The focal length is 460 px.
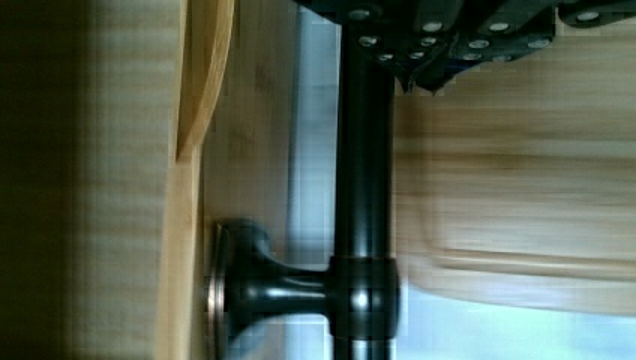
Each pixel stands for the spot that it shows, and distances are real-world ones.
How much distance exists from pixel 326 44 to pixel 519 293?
156 millimetres

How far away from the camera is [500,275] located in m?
0.21

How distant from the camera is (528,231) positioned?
0.21 meters

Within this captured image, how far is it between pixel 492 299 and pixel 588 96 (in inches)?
4.05

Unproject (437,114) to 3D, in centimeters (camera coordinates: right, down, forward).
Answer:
(5.5, -3.0, 22.8)

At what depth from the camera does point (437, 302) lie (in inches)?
8.71

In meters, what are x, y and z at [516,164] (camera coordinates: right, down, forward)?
(0.089, -0.005, 0.217)

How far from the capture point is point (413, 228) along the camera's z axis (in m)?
0.22

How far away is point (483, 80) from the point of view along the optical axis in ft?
0.74

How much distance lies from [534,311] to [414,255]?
59mm

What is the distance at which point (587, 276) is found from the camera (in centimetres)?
20.5

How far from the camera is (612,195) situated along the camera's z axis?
0.21 meters

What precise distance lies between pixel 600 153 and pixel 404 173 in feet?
0.29

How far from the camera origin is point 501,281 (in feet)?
0.70

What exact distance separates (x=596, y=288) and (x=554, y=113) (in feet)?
0.26

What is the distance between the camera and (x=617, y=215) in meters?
0.20

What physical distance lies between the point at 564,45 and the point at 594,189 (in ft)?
0.23

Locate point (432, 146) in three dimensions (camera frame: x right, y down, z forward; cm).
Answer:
(5.3, -1.4, 22.7)
